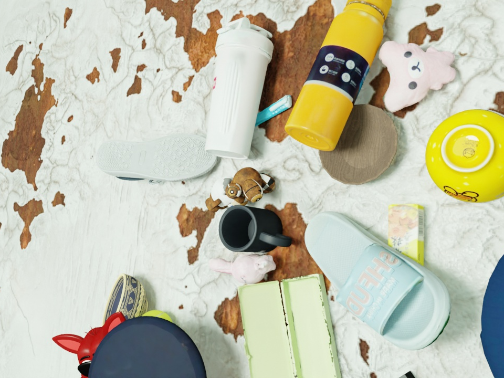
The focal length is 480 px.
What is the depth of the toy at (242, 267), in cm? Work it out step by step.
Edges: (209, 267), (276, 267)
Actual size across the view ~ 10.6 cm
Size in the image = 276 - 209 = 67 px
Depth = focal length * actual size / size in the image = 480 * 10.6 / 67 = 75.9 cm
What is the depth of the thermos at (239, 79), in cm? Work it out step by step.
Edges: (247, 17), (230, 158)
Actual size across the view ~ 23.1 cm
Size in the image = sqrt((247 - 230)**2 + (158 - 17)**2) = 142 px
Depth = focal length * actual size / size in the image = 480 * 23.1 / 142 = 78.1 cm
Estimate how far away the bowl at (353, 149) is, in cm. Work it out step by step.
Edges: (386, 112), (334, 179)
Actual size across the view ~ 12.1 cm
Size in the image = sqrt((386 - 334)**2 + (179 - 112)**2) = 85 px
Depth = focal length * actual size / size in the image = 480 * 12.1 / 85 = 68.3 cm
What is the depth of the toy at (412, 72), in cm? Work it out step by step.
Edges: (378, 57), (454, 57)
Actual size across the view ~ 10.2 cm
Size in the image = 454 - 378 = 76 px
Depth = focal length * actual size / size in the image = 480 * 10.2 / 76 = 64.4 cm
